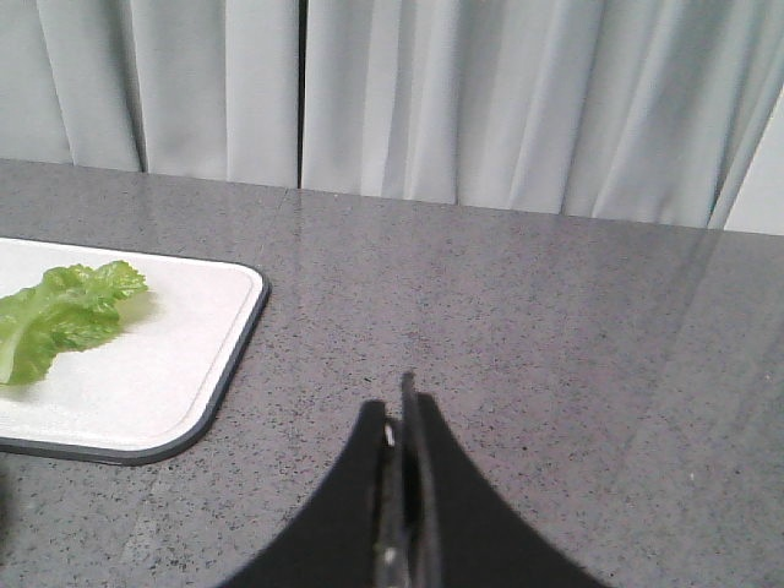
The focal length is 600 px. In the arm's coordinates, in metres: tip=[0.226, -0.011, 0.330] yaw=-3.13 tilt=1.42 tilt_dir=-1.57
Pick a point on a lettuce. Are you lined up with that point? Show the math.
Lettuce: at (60, 312)
Going straight down, the gripper lands: below the picture
Gap right in the picture ≈ -0.247 m
Gap up in the picture ≈ 0.305 m
Picture right, in the arm's axes = (cos(yaw), sin(yaw)) = (cos(-3.13), sin(-3.13)) = (-1.000, -0.012)
Picture up, in the arm's axes = (-sin(yaw), cos(yaw)) = (0.012, -1.000)
Move = gap right * picture right + gap up * picture up = -0.247 * (-1.000, -0.012) + 0.305 * (0.012, -1.000) = (0.251, -0.302) m
New position = tip + move = (0.226, -0.011) + (0.251, -0.302) = (0.477, -0.313) m
Length of the move = sqrt(0.251^2 + (-0.302)^2) = 0.393 m
Lined up (within 0.02 m)? 0.393 >= 0.02, so no
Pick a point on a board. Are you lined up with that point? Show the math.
Board: at (158, 368)
Going straight down, the gripper lands: below the picture
Gap right in the picture ≈ -0.164 m
Gap up in the picture ≈ 0.269 m
Picture right, in the arm's axes = (cos(yaw), sin(yaw)) = (cos(-3.13), sin(-3.13)) = (-1.000, -0.012)
Picture up, in the arm's axes = (-sin(yaw), cos(yaw)) = (0.012, -1.000)
Move = gap right * picture right + gap up * picture up = -0.164 * (-1.000, -0.012) + 0.269 * (0.012, -1.000) = (0.167, -0.267) m
New position = tip + move = (0.226, -0.011) + (0.167, -0.267) = (0.393, -0.278) m
Length of the move = sqrt(0.167^2 + (-0.267)^2) = 0.315 m
Lined up (within 0.02 m)? 0.315 >= 0.02, so no
